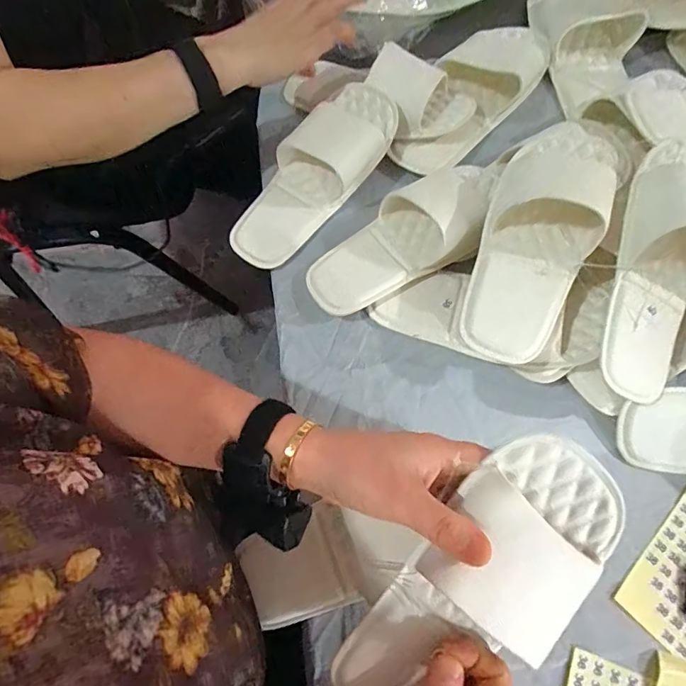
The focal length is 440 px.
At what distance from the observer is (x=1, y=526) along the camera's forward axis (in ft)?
0.65

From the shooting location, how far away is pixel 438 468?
11.14 inches

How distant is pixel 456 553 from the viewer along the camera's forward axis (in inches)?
9.67

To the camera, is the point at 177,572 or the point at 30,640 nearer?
the point at 30,640

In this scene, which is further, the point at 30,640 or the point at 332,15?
the point at 332,15

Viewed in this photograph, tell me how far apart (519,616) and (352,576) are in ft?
0.54

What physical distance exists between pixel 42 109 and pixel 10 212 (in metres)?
0.39

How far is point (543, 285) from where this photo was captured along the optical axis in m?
0.40

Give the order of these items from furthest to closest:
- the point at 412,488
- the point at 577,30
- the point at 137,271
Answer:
the point at 137,271
the point at 577,30
the point at 412,488

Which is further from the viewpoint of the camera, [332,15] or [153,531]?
[332,15]

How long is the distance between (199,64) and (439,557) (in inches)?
18.72

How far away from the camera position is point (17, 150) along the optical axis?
1.429 feet

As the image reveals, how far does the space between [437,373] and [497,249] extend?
130 millimetres

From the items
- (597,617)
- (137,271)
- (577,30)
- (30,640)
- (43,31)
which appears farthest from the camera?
(137,271)

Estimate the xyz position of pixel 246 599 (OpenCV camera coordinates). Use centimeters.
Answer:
(-7.7, 20.3, 35.1)

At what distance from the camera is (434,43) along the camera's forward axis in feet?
1.99

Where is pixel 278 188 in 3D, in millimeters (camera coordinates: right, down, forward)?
(-74, -180, 514)

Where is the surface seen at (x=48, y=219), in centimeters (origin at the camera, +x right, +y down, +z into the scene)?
(-49.1, -20.6, 74.0)

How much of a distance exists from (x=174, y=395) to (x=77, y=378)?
0.216ft

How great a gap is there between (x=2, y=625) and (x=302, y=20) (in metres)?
0.54

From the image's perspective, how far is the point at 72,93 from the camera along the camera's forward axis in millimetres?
411

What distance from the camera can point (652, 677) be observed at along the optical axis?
0.36 metres

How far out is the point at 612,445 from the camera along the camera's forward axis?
417 millimetres
